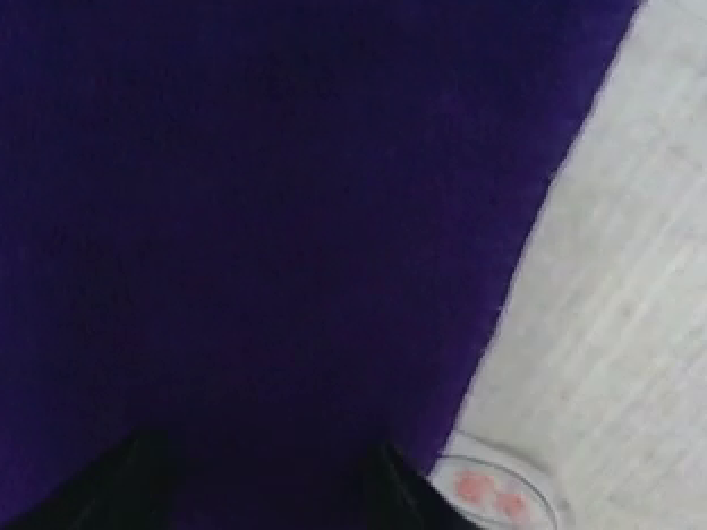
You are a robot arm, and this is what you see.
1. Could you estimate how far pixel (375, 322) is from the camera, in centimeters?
The depth is 14.2 cm.
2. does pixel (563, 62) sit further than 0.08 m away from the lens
Yep
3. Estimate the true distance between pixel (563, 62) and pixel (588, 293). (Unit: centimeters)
They're about 3.8 cm apart.
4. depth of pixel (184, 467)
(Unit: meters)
0.149 m.
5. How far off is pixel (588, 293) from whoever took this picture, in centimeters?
14.8 cm or so.
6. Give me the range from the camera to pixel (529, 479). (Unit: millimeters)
Estimated at 160 mm.
